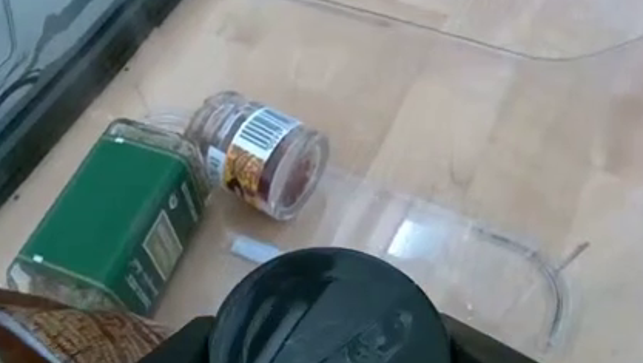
The length of the small spice jar at 262,152 is about 5.9 cm.
A gripper closing on the small spice jar at 262,152 needs an opening of about 3.6 cm.
The real-world distance between the black lid at 332,345 and the small spice jar at 262,152 is approximately 12.4 cm.
The depth of the black lid is 8.1 cm.
